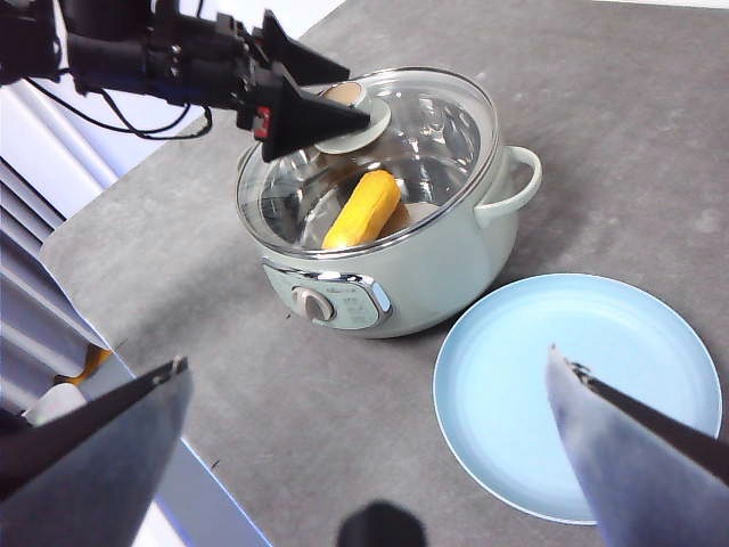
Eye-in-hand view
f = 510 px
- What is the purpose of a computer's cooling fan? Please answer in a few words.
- To prevent components from overheating
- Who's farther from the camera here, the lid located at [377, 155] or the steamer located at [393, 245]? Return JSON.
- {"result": "lid"}
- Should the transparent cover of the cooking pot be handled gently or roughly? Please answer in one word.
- Gently
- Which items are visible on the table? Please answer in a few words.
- Electric pot with lid, yellow item, plate
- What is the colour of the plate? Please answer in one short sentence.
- The plate is light blue.
